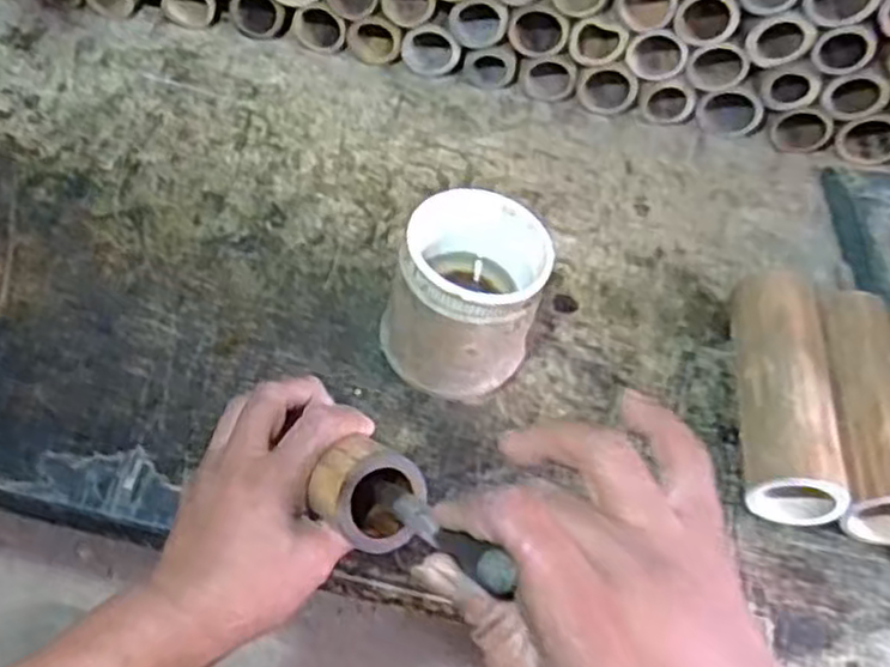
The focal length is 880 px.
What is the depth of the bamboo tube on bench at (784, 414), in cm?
61.9
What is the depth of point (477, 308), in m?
0.57
